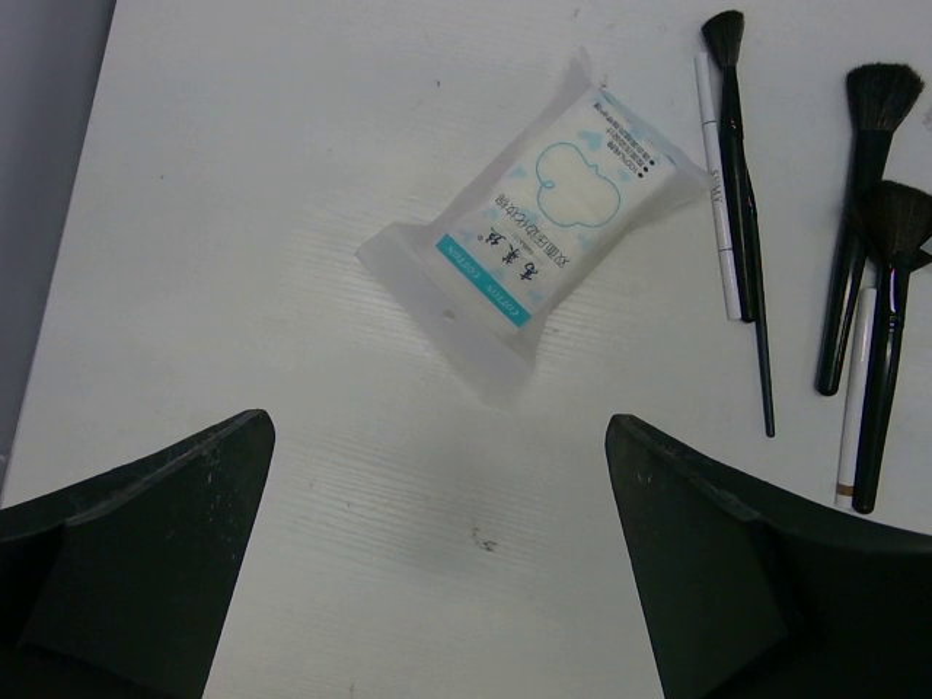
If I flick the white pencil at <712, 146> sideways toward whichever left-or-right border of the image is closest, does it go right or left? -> Right.
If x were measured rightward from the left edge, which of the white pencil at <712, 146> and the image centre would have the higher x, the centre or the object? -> The object.
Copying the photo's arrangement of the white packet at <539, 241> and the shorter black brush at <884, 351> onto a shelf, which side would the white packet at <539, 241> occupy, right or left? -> Left.
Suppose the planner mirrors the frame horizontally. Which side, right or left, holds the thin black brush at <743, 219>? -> Left.
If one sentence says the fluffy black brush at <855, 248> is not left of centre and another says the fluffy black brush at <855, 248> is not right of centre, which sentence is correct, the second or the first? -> The first.
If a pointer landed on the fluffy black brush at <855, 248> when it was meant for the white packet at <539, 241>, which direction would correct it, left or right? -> Left.
